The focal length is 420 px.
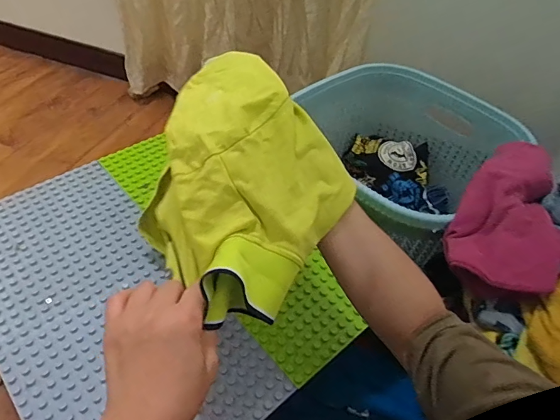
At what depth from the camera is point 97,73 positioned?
4.462ft

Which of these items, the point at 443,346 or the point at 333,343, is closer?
the point at 443,346

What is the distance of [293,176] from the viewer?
1.317ft

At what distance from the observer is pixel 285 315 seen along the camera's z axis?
1.857ft

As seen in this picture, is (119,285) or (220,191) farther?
(119,285)

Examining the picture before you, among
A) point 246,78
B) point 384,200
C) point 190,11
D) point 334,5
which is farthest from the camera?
point 190,11

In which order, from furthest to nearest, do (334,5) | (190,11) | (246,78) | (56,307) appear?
(190,11), (334,5), (56,307), (246,78)

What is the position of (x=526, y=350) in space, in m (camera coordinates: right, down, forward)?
(0.320, 0.183, 0.566)

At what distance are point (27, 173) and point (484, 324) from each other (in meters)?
1.092

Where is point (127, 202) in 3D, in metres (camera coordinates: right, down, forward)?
(-0.243, -0.012, 0.665)

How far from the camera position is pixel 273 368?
1.697 ft

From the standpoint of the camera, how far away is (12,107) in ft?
4.126

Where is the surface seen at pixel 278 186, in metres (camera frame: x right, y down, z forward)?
(-0.002, -0.022, 0.392)

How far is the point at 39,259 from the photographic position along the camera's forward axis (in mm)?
580

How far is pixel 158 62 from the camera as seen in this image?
4.278 feet

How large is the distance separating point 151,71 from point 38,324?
981 millimetres

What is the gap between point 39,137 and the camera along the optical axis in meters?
1.160

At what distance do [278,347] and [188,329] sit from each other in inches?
10.24

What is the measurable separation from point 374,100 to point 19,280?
0.824 metres

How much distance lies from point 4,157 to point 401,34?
3.504 feet

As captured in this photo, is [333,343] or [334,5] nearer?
[333,343]

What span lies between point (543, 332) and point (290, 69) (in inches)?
31.60

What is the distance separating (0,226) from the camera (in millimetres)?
614
